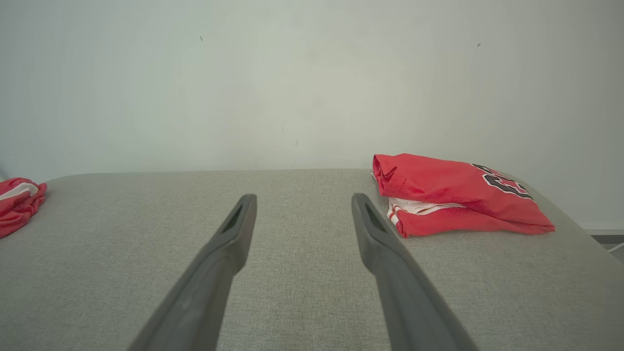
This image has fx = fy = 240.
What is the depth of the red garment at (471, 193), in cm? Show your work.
Actual span ≈ 19.7 cm
Edge pixels: (384, 195), (528, 192)
Span in pixels = sqrt((528 - 384)^2 + (195 - 192)^2) = 144 px
Distance from the camera = focal length * actual span / span in pixels = 240 * 19.7 / 144 = 32.8 cm
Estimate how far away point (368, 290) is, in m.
0.226
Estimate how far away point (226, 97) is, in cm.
54.6
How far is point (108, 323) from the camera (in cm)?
21.2
